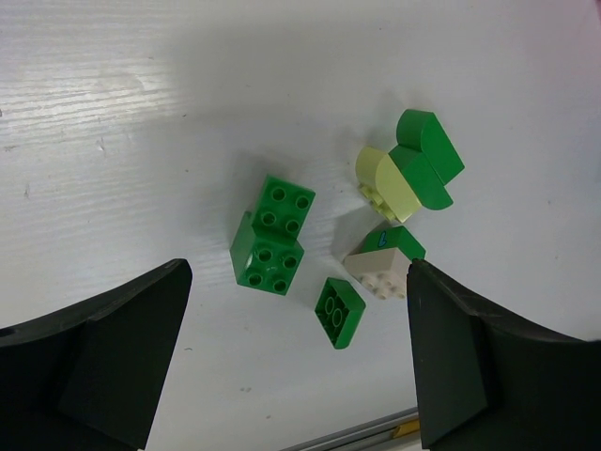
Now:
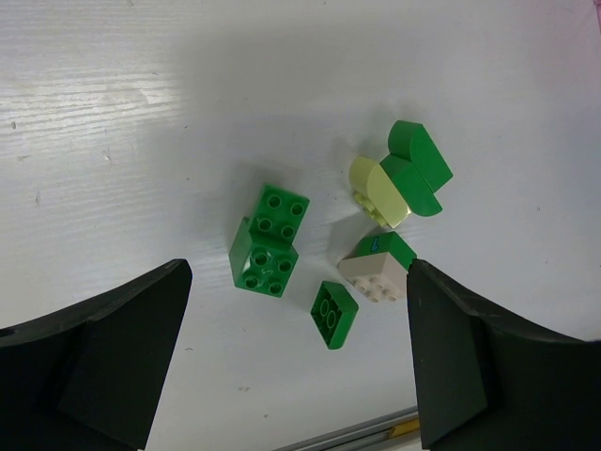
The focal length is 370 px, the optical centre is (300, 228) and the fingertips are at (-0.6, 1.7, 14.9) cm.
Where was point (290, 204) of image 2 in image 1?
[295, 197]
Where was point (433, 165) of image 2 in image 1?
[444, 156]
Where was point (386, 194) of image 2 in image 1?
[395, 186]
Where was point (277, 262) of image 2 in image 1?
[282, 258]
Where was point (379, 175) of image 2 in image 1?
[388, 166]
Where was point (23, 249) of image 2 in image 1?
[13, 245]
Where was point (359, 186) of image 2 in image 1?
[366, 178]
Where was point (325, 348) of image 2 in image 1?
[331, 347]
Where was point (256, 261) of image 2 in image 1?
[260, 257]
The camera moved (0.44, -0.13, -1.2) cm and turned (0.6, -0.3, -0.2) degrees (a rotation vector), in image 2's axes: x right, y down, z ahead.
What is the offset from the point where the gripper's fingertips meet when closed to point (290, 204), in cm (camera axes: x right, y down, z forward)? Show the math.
In image 1: (295, 197)
Lens distortion: small
With the camera's turn undone = (295, 197) rotated by (-0.6, 0.3, 0.2) degrees = (297, 201)
Parallax in x = 297 - 290 = 7 px, too small to triangulate
Depth by eye ≈ 23.7 cm
Right of the camera = (x - centre x) · depth / focal length = (290 - 300) · 23.7 / 370 = -0.6 cm
Down from the camera = (y - centre y) · depth / focal length = (204 - 228) · 23.7 / 370 = -1.5 cm
Offset = (right, down, depth) - fingertips = (-0.6, -1.5, 23.7) - (-0.6, 1.7, 14.9) = (0.0, -3.2, 8.8) cm
If I closed now, would that point be between the fingertips? no
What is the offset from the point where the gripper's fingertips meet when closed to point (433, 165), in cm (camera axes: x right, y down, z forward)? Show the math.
In image 1: (444, 156)
Lens distortion: small
With the camera's turn undone = (444, 156) rotated by (-0.6, 0.3, 0.2) degrees = (446, 160)
Parallax in x = 446 - 433 = 13 px
Pixels from centre = 446 - 300 = 146 px
Depth = (focal length · move right - pixels from centre · move ahead) / parallax = (370 · 0.44 - 146 · (-1.2)) / 13 = (162.8 - (-175.2)) / 13 = 338 / 13 = 26.0 cm
Right of the camera = (x - centre x) · depth / focal length = (433 - 300) · 26.0 / 370 = 9.3 cm
Down from the camera = (y - centre y) · depth / focal length = (165 - 228) · 26.0 / 370 = -4.4 cm
Offset = (right, down, depth) - fingertips = (9.3, -4.4, 26.0) - (-0.6, 1.7, 14.9) = (9.9, -6.1, 11.1) cm
If I closed now, would that point be between the fingertips? no
